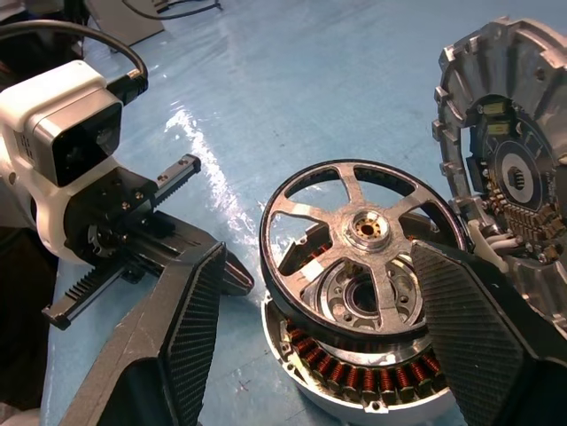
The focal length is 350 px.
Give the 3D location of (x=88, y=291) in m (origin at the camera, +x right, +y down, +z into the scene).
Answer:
(-0.101, 0.042, 0.184)

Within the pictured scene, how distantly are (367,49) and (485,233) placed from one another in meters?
0.315

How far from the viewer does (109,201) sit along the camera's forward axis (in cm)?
18.5

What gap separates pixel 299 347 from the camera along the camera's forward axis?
0.481 ft

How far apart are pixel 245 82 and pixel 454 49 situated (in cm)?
32.8

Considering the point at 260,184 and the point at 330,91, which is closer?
the point at 260,184

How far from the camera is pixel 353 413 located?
135mm

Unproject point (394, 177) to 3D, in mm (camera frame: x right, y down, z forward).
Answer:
(49, -15, 146)

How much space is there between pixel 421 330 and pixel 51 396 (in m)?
0.216

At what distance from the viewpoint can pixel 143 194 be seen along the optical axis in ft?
0.635

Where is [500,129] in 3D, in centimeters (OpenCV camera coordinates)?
(6.7, -2.5, 10.4)

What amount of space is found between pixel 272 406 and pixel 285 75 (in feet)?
1.100

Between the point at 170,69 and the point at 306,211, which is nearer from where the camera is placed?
the point at 306,211

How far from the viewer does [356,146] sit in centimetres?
27.5

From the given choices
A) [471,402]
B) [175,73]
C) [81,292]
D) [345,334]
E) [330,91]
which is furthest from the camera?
[175,73]

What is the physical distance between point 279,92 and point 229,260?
0.235 meters

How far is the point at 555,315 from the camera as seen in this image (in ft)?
0.330

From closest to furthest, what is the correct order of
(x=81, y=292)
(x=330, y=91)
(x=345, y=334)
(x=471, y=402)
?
(x=471, y=402)
(x=345, y=334)
(x=81, y=292)
(x=330, y=91)

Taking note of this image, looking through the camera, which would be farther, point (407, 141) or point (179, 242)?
point (407, 141)

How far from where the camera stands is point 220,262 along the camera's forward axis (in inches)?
3.80

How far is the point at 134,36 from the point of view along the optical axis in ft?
2.032

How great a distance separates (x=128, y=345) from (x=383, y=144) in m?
0.244

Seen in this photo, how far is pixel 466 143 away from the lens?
134mm
